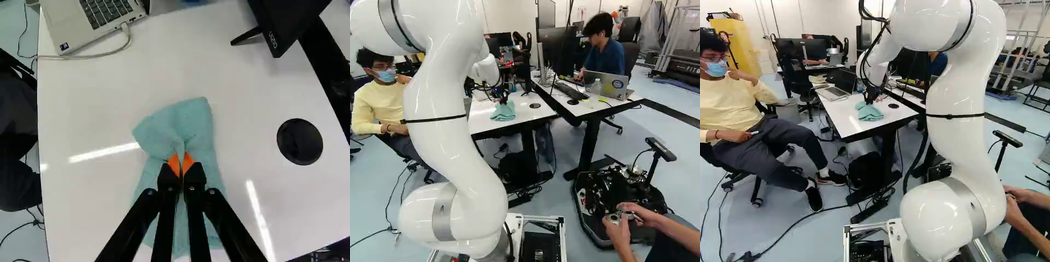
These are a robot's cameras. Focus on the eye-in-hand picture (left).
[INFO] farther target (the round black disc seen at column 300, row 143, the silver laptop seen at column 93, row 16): the silver laptop
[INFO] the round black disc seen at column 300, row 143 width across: 9 cm
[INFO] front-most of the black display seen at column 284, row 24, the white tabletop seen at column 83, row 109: the black display
